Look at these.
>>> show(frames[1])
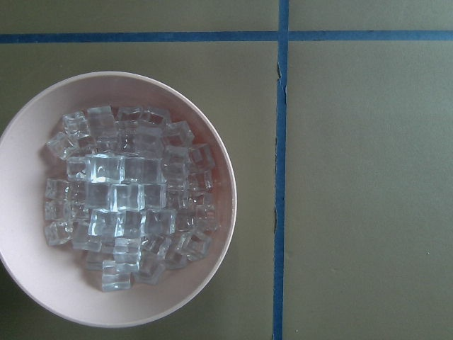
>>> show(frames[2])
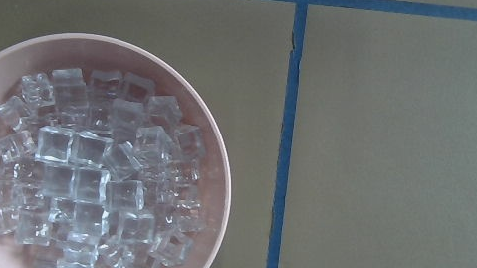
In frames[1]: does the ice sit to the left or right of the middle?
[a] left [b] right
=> [a] left
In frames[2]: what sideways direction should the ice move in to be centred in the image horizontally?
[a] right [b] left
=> [a] right
